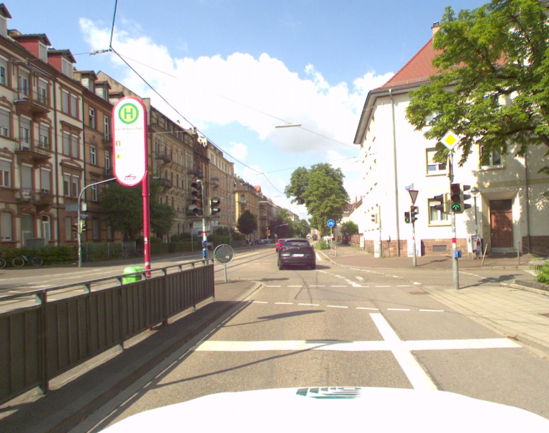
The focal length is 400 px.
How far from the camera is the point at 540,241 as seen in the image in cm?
1968

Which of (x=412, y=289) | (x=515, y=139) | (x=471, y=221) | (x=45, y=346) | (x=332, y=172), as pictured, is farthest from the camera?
(x=332, y=172)

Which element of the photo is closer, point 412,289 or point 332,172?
point 412,289

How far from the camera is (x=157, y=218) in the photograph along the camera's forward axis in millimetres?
40976

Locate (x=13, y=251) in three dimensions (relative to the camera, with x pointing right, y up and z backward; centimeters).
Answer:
(-1688, -235, -2862)

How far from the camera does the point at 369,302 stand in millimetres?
9545

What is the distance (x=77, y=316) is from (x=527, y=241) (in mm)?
22214

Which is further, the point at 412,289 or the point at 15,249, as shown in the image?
the point at 15,249

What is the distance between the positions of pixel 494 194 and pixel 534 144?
3.27m

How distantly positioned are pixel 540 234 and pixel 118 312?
21.7 metres

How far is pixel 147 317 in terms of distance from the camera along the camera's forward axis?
612cm

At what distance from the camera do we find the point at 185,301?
773 centimetres

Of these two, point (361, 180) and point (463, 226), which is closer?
point (463, 226)

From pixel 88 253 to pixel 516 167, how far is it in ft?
101

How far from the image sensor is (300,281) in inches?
541

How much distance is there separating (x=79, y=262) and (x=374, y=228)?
20.2 meters

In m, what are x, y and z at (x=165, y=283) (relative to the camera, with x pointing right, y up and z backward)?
(-1.73, -1.10, -6.80)

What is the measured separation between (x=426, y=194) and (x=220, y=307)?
18.4 m

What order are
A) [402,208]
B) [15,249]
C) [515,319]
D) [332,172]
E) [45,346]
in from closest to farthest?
1. [45,346]
2. [515,319]
3. [402,208]
4. [15,249]
5. [332,172]

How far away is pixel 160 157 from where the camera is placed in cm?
5815

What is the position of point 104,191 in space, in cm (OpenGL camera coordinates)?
(-1590, 226, -4079)

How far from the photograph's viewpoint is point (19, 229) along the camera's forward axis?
31960 mm

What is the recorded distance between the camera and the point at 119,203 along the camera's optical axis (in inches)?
1486
